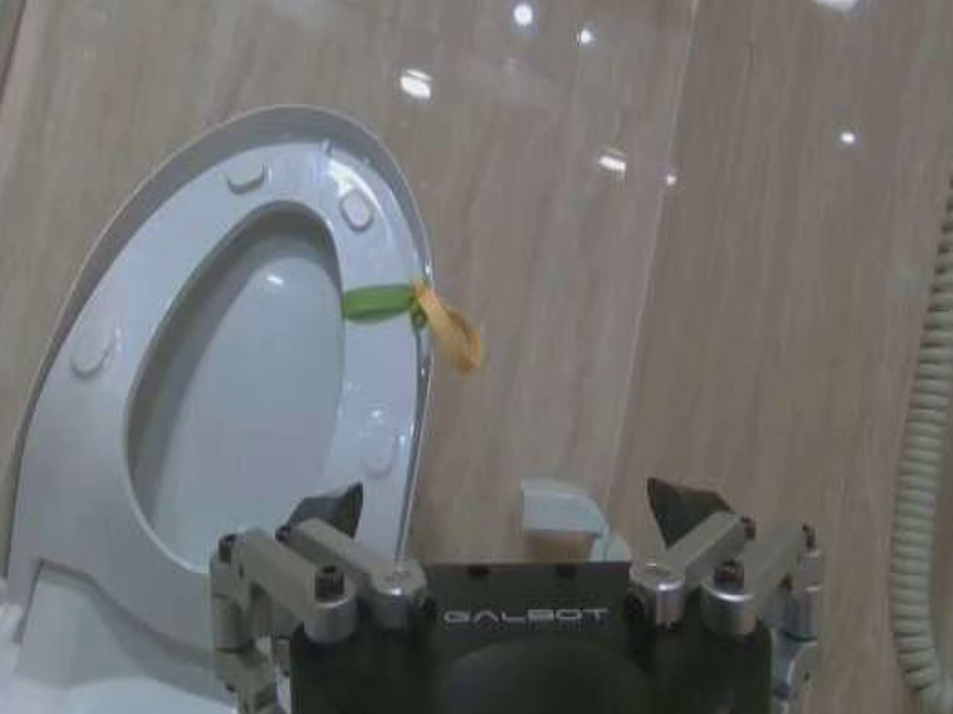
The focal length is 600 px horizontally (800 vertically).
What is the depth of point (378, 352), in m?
0.622
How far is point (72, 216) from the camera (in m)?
0.945
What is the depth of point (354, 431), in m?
0.592
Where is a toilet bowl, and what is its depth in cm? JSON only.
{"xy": [209, 392], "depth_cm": 65.4}
